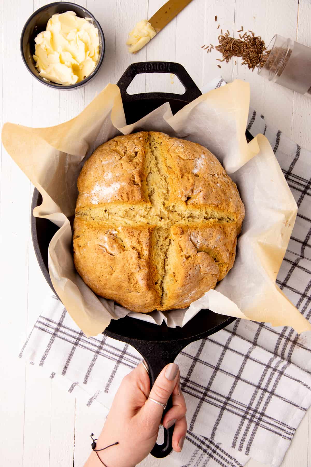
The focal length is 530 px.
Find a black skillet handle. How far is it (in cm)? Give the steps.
Location: (155, 367)
Endpoints: (159, 342), (164, 456)
Size in the image = sqrt((164 - 159)^2 + (456 - 342)^2) = 114 px
Physical size ≈ 12.9 cm
Depth = focal length * physical size / size in the image = 530 * 12.9 / 114 = 60.0 cm
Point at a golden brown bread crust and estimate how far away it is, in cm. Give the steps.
Location: (155, 221)
Endpoints: (149, 311), (159, 133)
Size in the image = sqrt((159 - 149)^2 + (311 - 133)^2) = 178 px
Physical size ≈ 19.9 cm
Depth = focal length * physical size / size in the image = 530 * 19.9 / 178 = 59.3 cm
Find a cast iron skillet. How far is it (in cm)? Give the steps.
Location: (131, 328)
Endpoints: (134, 64), (156, 457)
Size in the image = sqrt((156 - 134)^2 + (457 - 64)^2) = 394 px
Physical size ≈ 45.0 cm
Depth = focal length * physical size / size in the image = 530 * 45.0 / 394 = 60.5 cm
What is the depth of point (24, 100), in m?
0.724
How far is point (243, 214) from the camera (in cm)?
62.9
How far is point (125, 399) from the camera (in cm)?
63.2
